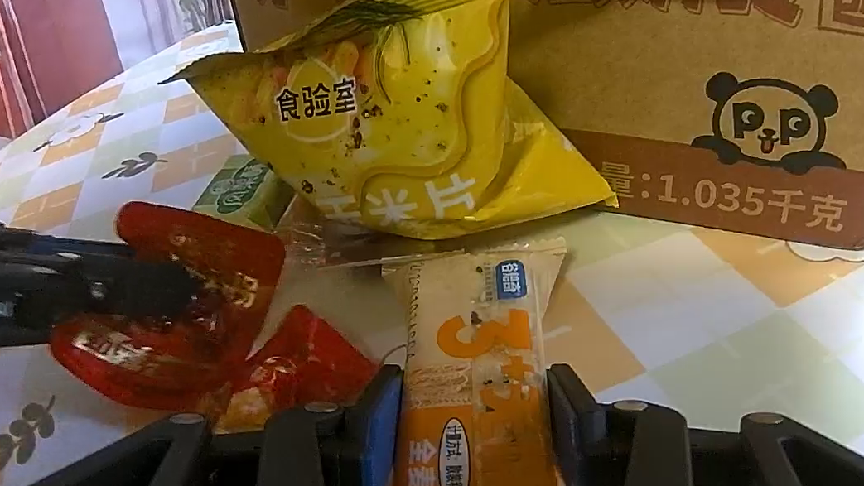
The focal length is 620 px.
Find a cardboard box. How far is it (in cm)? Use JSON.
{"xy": [740, 102], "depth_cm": 19.7}
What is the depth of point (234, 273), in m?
0.201
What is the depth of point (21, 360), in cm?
21.5
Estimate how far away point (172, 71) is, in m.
0.515
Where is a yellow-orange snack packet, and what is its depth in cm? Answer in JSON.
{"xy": [391, 113], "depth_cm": 16.7}
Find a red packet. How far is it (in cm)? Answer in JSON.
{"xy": [184, 363], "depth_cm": 17.5}
